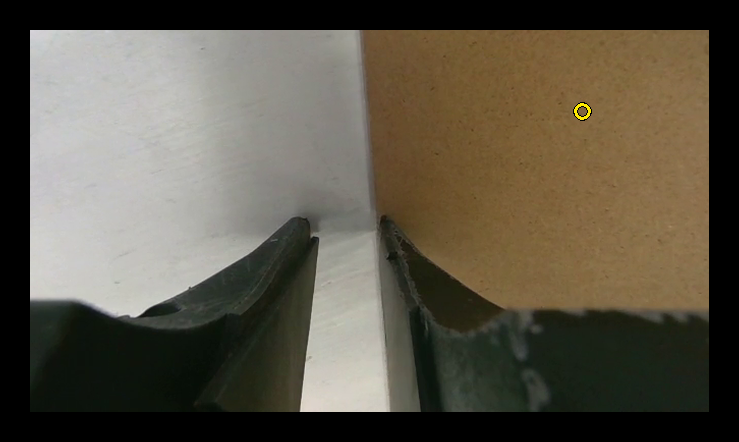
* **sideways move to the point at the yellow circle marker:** Right by 7.5 centimetres
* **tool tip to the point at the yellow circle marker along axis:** 2.3 centimetres
